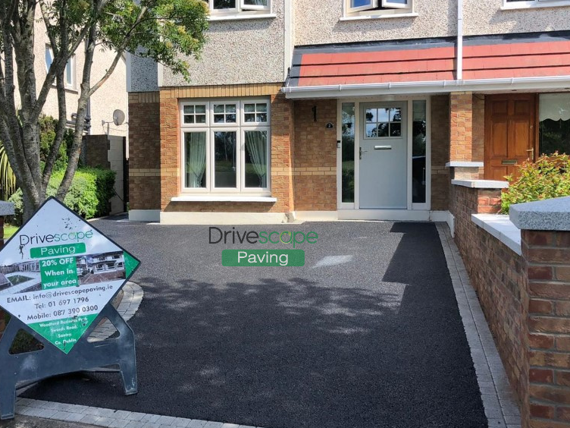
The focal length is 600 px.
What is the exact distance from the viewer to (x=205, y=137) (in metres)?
12.5

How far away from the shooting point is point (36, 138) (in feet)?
18.8

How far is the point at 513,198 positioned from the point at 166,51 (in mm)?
4304

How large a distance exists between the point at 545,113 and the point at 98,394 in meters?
10.5

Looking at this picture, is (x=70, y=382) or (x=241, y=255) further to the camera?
(x=241, y=255)

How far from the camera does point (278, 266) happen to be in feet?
27.1

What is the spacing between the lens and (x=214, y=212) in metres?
12.4

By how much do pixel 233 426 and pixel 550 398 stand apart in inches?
70.9

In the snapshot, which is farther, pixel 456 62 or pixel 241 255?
pixel 456 62

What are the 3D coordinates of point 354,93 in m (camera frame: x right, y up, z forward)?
(1.33, 2.30, 11.51)

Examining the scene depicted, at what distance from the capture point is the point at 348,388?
428 cm

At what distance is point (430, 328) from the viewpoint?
554cm

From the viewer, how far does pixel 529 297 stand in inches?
118

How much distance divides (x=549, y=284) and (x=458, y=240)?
20.5 ft

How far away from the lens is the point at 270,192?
1224cm

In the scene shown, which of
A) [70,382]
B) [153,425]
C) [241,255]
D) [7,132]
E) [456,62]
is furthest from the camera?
[456,62]

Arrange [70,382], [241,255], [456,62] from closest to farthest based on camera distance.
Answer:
1. [70,382]
2. [241,255]
3. [456,62]

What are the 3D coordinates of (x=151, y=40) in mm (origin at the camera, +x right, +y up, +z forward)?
(-1515, 1961, 6695)

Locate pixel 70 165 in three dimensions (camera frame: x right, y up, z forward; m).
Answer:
(-2.16, 0.48, 5.98)

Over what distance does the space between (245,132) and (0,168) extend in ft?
19.1

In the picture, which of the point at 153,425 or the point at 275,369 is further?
the point at 275,369

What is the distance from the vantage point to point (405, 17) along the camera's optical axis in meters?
11.9

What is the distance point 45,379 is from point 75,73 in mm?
17596
